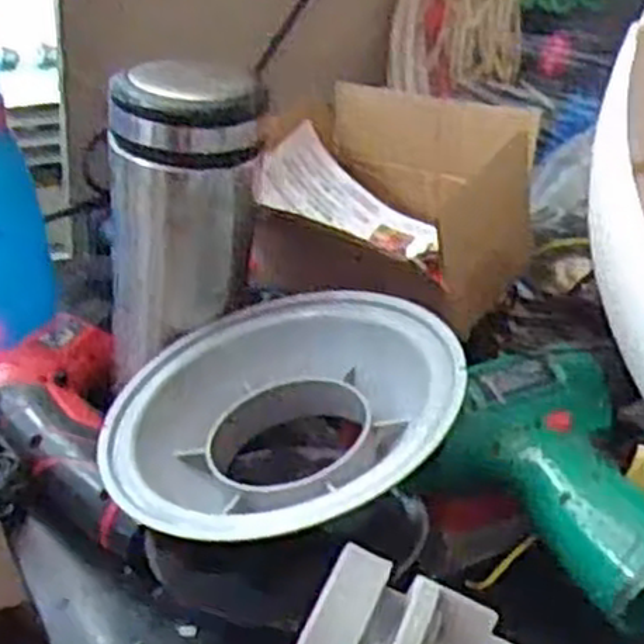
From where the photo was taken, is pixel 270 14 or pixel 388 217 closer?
pixel 388 217

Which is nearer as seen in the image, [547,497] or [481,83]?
[547,497]

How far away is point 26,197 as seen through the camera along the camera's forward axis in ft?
1.860

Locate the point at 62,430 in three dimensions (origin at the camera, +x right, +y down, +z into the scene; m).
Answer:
(-0.127, 0.053, 0.496)

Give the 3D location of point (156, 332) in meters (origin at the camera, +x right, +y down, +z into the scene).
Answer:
(-0.082, 0.005, 0.510)

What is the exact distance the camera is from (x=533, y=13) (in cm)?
67.2

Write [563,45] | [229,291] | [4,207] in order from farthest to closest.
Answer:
[563,45], [4,207], [229,291]

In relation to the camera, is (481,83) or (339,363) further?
(481,83)

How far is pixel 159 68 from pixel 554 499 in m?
0.252

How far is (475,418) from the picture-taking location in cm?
45.5

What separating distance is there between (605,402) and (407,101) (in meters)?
0.197

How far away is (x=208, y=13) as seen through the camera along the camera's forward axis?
653mm

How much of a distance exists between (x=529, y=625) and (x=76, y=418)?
23.5 centimetres

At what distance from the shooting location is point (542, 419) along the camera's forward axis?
47.3 centimetres

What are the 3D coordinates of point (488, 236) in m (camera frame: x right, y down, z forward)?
(0.082, -0.042, 0.518)

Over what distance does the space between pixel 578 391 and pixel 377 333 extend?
10.6 centimetres

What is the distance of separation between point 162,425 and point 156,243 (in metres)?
0.090

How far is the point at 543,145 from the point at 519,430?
0.286 metres

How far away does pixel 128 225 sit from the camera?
47.7 centimetres

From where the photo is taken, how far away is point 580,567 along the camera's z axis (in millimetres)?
421

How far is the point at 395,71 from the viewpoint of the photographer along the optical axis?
0.762 m

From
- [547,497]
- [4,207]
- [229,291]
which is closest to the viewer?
[547,497]

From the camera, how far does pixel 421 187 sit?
0.595 meters
